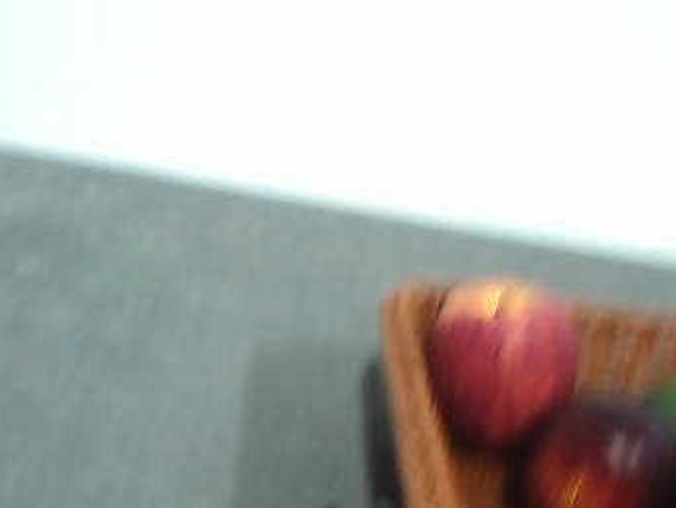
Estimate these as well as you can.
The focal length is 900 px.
> Depth of the spot at pixel (167, 99) from the viewer?
a: 212.7 inches b: 28.2 inches c: 55.3 inches d: 108.5 inches
b: 28.2 inches
> Please determine how far apart the spot at pixel (392, 394) and the spot at pixel (182, 455) are.
a: 1.3 inches b: 2.3 inches c: 0.8 inches d: 4.0 inches
d: 4.0 inches
> For the log: distance between the spot at pixel (520, 125) and the spot at pixel (554, 228)?
a: 5.3 inches b: 3.8 inches
b: 3.8 inches
> Quick one: the spot at pixel (479, 301) nearer the lens than the spot at pixel (520, 125)?
a: Yes b: No
a: Yes
> Does the spot at pixel (554, 228) lie farther from the camera than the spot at pixel (392, 394)?
a: No b: Yes
b: Yes
> the depth at the spot at pixel (368, 331)?
a: 39.7 inches b: 21.4 inches
b: 21.4 inches
> How distant is the spot at pixel (479, 301) from the spot at pixel (167, 99)?
a: 15.4 inches b: 33.0 inches
a: 15.4 inches
> The spot at pixel (182, 455): less than 30 inches from camera?
a: Yes b: No
a: Yes
